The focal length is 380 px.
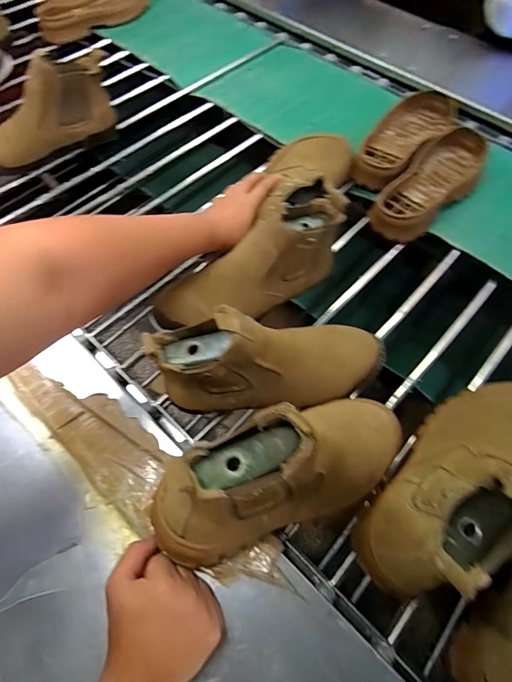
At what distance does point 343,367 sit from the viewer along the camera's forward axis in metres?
0.434

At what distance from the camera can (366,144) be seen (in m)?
0.715

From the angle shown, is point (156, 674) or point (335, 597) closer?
point (156, 674)

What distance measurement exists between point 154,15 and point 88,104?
0.549m

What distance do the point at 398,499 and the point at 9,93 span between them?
1.072 m

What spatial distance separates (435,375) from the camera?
2.707 ft

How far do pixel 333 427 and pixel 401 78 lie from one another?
85.5cm

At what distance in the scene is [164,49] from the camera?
927 millimetres

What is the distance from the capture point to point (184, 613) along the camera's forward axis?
0.975ft

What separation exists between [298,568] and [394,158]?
2.221 feet

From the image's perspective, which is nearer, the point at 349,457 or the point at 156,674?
the point at 156,674

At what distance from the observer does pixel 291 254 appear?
0.478 meters

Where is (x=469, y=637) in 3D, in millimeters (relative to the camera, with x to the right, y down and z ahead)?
(196, 272, 348)

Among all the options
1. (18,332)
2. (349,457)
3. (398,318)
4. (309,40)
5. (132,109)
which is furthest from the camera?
(309,40)

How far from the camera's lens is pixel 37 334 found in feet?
0.967

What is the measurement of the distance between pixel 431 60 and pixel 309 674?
1.198 m

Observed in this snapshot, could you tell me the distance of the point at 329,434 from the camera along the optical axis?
368mm

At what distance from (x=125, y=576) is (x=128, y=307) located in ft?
1.128

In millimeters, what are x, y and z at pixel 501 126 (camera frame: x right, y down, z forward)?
(499, -437, 771)

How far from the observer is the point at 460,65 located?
0.900 meters

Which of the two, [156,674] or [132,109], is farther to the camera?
[132,109]

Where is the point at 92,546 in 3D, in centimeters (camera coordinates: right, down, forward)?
(-16.1, 20.2, 37.3)

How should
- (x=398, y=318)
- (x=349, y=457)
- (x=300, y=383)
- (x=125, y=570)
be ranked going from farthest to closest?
(x=398, y=318), (x=300, y=383), (x=349, y=457), (x=125, y=570)
